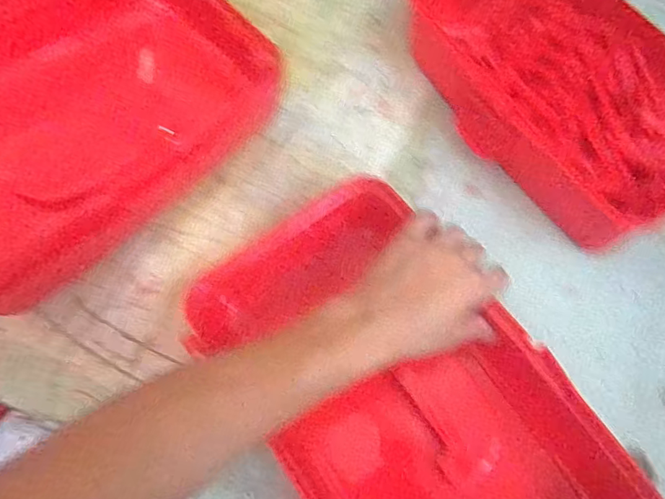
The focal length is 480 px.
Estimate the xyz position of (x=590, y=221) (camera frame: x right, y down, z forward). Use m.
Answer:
(0.266, -0.029, 0.472)

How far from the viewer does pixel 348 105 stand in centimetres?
55.1

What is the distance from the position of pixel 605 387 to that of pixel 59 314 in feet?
1.65

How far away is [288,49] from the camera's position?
593 mm

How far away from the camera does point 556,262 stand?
1.540 ft

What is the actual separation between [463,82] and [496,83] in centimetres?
3.6

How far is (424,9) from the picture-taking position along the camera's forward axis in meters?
0.53

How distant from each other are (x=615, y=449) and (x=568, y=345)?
0.12m

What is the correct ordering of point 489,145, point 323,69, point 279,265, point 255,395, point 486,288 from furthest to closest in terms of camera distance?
point 323,69 → point 489,145 → point 279,265 → point 486,288 → point 255,395

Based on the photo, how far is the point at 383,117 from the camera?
1.780 feet

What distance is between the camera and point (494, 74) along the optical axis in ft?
1.67

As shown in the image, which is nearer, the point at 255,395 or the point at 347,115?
the point at 255,395

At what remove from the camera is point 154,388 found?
30.0 cm

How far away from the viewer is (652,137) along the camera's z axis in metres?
0.47

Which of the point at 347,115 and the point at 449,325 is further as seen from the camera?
the point at 347,115

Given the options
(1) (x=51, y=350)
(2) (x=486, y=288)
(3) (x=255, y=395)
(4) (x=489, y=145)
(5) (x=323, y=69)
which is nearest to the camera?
(3) (x=255, y=395)

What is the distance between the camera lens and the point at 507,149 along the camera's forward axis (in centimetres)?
50.7

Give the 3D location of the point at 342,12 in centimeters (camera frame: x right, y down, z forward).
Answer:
(1.4, -30.7, 61.7)

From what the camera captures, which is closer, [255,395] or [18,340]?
[255,395]

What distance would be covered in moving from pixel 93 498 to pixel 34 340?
242 millimetres

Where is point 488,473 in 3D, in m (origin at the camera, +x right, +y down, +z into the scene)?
(0.131, 0.187, 0.395)

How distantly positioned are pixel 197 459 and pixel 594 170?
44.6cm

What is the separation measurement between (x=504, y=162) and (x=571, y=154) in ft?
0.23
